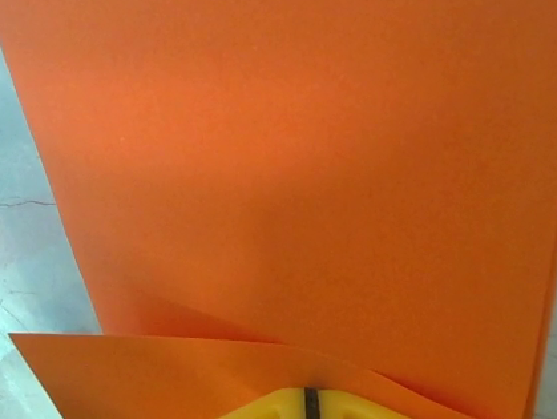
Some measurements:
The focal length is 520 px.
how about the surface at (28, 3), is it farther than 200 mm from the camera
No
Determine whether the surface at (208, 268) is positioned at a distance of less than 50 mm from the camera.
No
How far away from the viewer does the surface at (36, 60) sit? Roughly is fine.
98 mm
